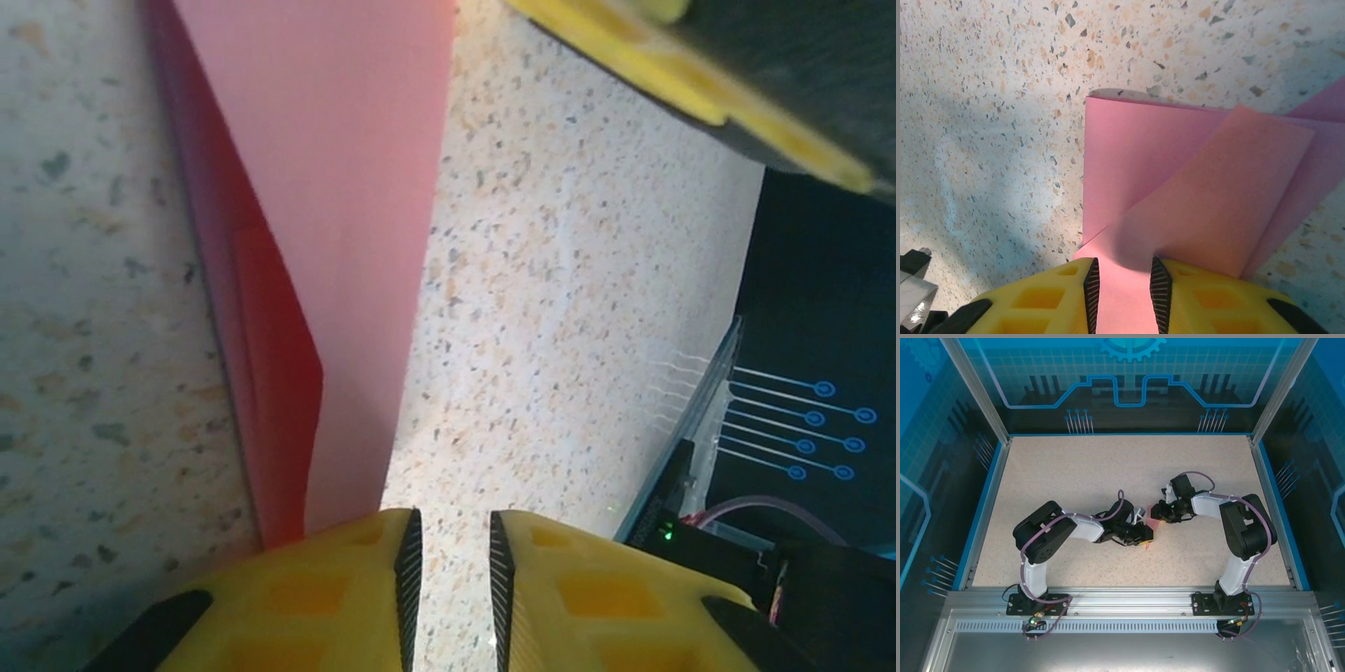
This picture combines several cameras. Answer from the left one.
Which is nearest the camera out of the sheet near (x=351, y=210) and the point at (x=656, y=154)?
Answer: the sheet near (x=351, y=210)
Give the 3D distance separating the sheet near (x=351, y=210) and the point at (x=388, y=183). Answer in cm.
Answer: approximately 0.9cm
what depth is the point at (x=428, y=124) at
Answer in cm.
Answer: approximately 8.7cm
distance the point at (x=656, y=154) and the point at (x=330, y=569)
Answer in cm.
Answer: approximately 18.0cm
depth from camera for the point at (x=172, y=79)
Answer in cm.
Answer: approximately 5.4cm
